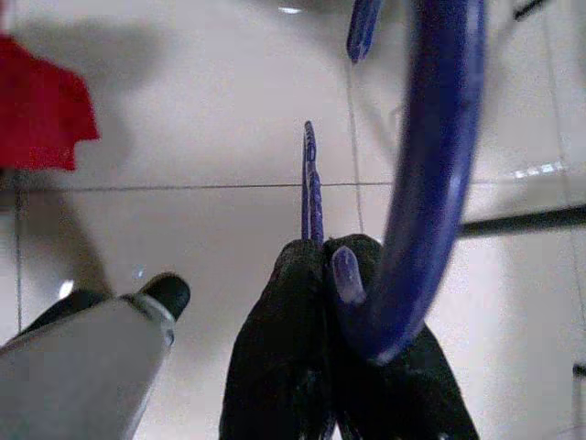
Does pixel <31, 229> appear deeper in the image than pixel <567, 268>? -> No.
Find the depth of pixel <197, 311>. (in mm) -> About 602 millimetres.
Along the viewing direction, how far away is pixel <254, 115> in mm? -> About 656 millimetres.
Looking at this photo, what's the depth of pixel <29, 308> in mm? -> About 540 millimetres.
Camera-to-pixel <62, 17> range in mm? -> About 578 millimetres.
